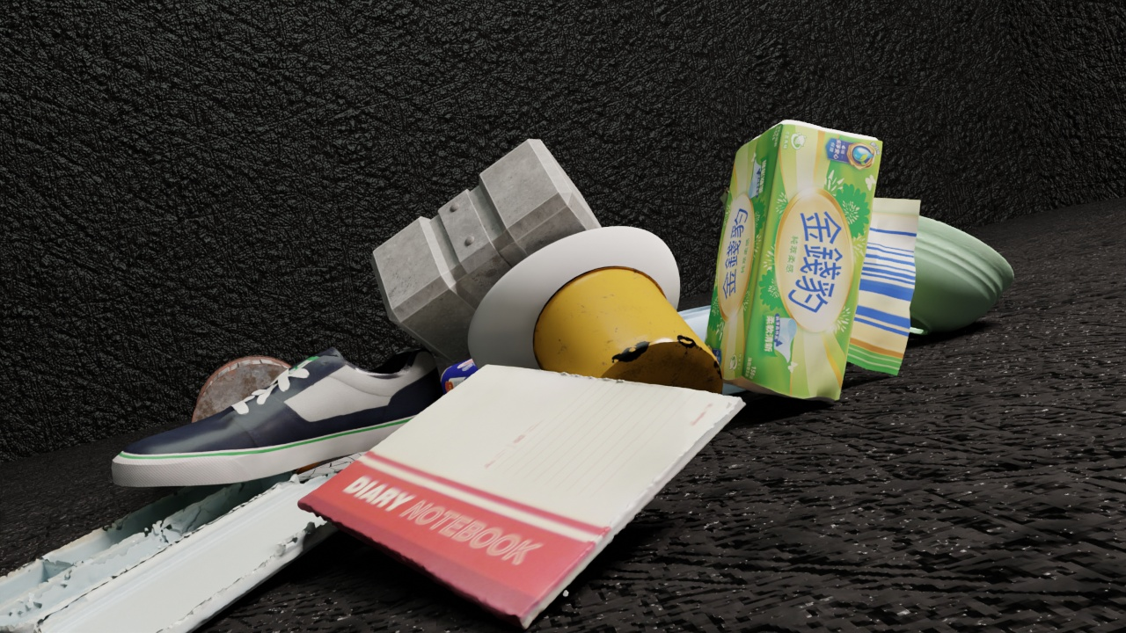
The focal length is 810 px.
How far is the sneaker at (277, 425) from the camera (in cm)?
59.0
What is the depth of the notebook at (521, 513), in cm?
42.0
